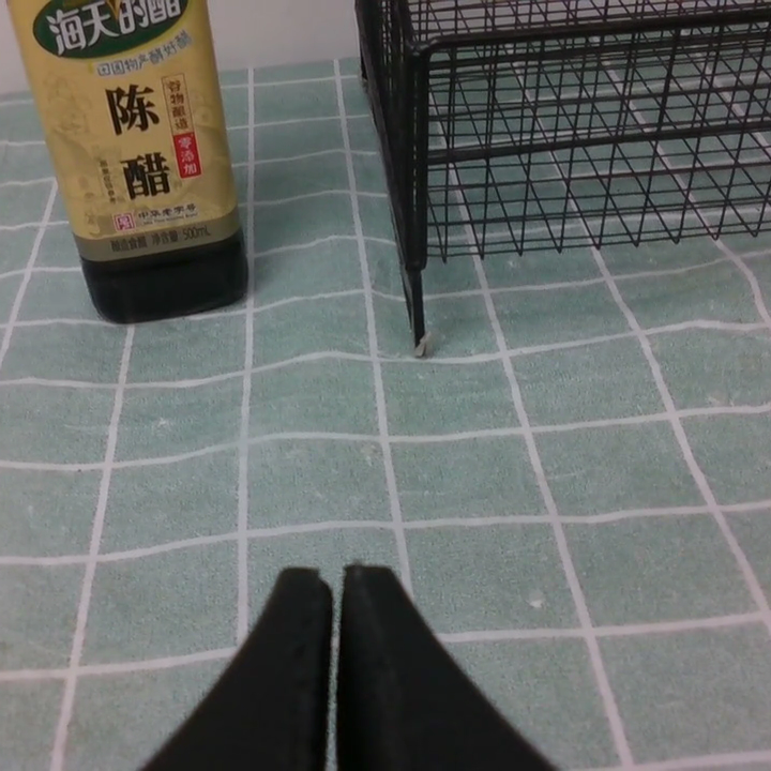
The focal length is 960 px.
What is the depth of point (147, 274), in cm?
37.4
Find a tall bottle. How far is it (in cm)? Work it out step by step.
Location: (121, 71)
Edge pixels: (53, 164), (228, 137)
Span in the image = sqrt((228 - 53)**2 + (164 - 137)**2) = 177 px
True span ~ 6.3 cm
Depth = focal length * true span / span in the image = 960 * 6.3 / 177 = 34.2 cm
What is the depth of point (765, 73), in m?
0.503
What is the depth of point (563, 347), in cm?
35.8
